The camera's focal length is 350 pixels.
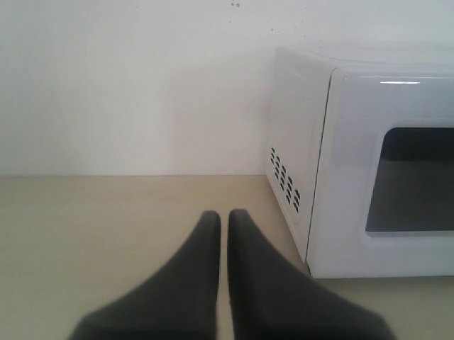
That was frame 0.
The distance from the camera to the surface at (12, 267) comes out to forty-three centimetres.
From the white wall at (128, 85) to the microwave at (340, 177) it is forty-one centimetres.
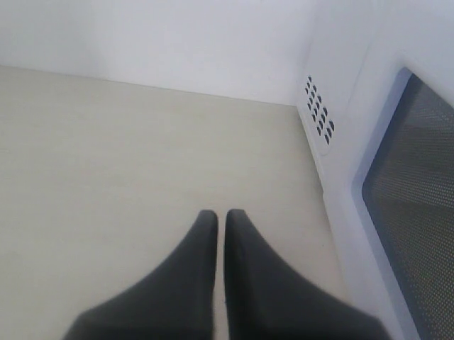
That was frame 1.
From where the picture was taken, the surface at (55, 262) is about thirty-two centimetres away.
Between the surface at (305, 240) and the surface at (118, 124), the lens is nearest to the surface at (305, 240).
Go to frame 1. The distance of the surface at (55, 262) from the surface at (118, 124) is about twenty-six centimetres.
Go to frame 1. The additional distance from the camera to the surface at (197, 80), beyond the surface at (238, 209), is twenty-four centimetres.
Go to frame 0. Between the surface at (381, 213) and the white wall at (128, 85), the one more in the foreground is the surface at (381, 213).
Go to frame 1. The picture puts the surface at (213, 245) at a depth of nine centimetres.
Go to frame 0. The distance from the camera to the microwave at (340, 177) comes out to thirty-six centimetres.
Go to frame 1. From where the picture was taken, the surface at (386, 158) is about thirty-three centimetres away.
